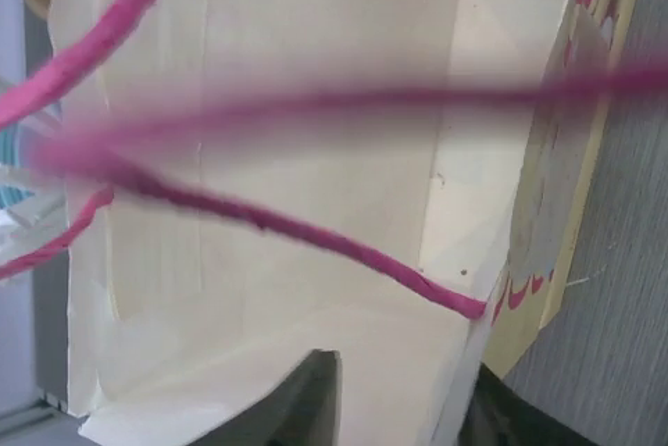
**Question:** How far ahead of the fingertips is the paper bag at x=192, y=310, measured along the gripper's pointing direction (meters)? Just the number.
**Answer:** 0.043

